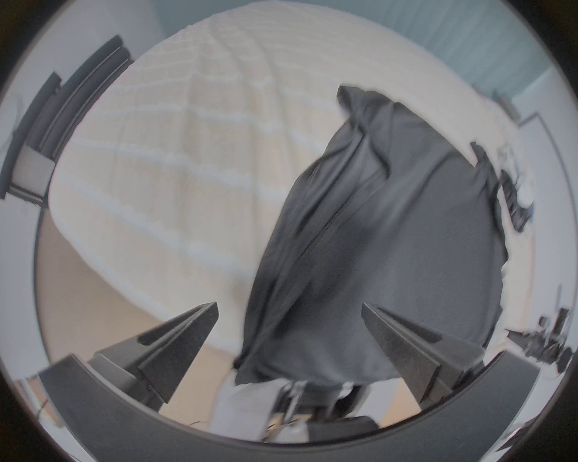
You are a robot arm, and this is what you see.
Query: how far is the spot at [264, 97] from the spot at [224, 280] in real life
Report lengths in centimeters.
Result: ~21.9cm
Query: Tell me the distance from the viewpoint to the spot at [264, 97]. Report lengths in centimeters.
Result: ~16.0cm
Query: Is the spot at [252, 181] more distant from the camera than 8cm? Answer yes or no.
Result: yes
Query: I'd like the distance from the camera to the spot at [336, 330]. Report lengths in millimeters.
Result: ~130mm
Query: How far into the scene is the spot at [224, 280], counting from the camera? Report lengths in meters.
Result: ~0.132m
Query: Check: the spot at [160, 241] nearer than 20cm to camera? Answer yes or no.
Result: yes
